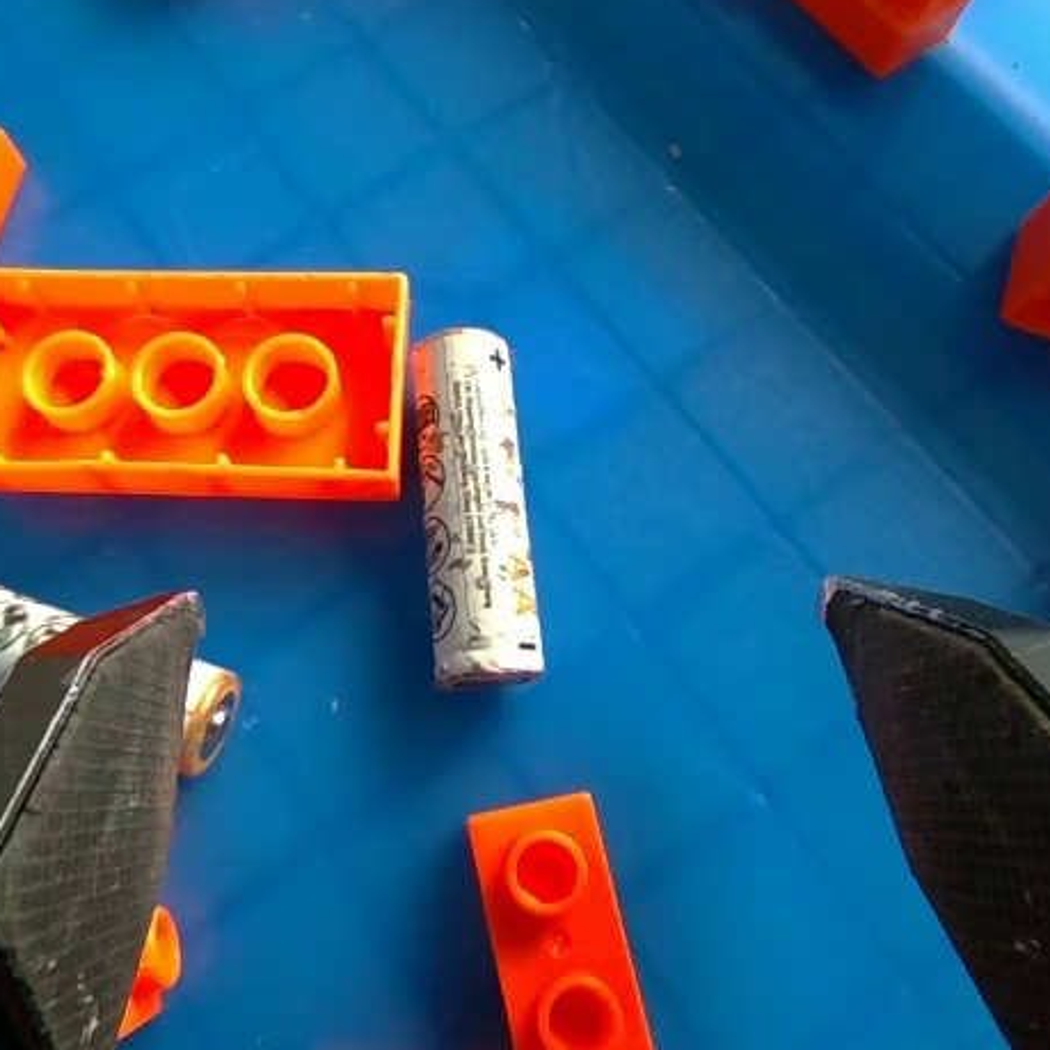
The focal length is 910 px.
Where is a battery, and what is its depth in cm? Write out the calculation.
Pixel: (479, 554)
Edges: (463, 327), (490, 683)
Span in pixels = sqrt((490 - 463)^2 + (683 - 327)^2) = 357 px
Physical span: about 4.8 cm
Depth = focal length * physical span / span in pixels = 910 * 4.8 / 357 = 12.2 cm
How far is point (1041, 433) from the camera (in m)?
0.127
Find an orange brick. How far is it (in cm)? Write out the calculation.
Pixel: (559, 943)
Edges: (497, 958), (622, 932)
Span in pixels = sqrt((622 - 497)^2 + (958 - 932)^2) = 128 px
Physical span: about 1.4 cm
Depth = focal length * physical span / span in pixels = 910 * 1.4 / 128 = 10.0 cm
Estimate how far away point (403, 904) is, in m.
0.112
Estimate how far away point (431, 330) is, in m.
0.136
